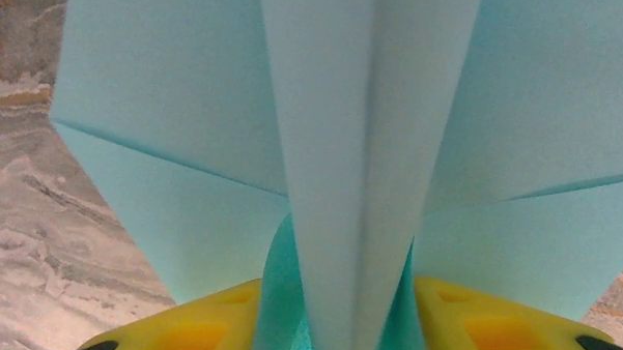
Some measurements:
The Euclidean distance from the gripper fingertips to the paper plane near (x=342, y=104) is 1.9 in.
